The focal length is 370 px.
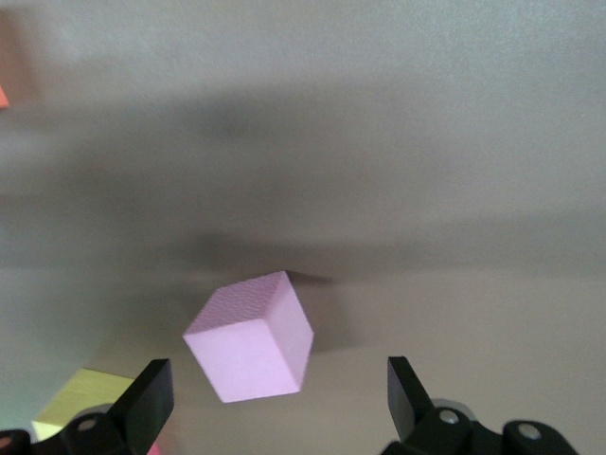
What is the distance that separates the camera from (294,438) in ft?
1.16

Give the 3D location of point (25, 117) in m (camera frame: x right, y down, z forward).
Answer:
(-0.198, -0.079, 0.257)

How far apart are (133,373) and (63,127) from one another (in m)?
0.23

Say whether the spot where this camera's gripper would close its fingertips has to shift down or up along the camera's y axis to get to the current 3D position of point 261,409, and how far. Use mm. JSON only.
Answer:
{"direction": "down", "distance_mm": 110}

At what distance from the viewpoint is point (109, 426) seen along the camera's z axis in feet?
0.34

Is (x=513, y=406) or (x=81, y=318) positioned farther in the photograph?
(x=81, y=318)

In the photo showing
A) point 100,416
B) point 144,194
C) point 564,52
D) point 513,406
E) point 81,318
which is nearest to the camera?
point 100,416

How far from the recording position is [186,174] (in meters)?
0.25

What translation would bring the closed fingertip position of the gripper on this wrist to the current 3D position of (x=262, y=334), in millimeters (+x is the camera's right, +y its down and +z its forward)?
(-15, 5, 61)

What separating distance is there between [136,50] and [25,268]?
0.23 m

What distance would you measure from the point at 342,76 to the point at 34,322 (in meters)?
0.36

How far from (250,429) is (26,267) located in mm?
255

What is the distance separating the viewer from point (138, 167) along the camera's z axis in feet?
0.85

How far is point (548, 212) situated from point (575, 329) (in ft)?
0.31

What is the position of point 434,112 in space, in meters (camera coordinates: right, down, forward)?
(0.074, -0.067, 0.208)

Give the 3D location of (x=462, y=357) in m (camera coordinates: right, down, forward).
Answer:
(0.120, 0.098, 0.278)

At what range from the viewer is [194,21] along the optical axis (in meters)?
0.21

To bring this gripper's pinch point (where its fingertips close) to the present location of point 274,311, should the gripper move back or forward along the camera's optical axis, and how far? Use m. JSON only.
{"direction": "forward", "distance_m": 0.073}

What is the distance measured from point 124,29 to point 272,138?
110 mm

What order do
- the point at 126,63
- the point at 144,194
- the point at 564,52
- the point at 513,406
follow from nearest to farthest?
the point at 564,52, the point at 126,63, the point at 144,194, the point at 513,406

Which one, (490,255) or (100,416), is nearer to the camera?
(100,416)

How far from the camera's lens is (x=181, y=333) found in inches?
12.59

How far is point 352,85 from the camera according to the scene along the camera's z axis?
210mm

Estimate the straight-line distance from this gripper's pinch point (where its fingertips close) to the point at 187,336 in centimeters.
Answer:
10.0

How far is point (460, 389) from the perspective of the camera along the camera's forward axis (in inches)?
11.46

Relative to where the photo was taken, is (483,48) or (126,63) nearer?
(483,48)

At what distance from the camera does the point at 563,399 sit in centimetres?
27.8
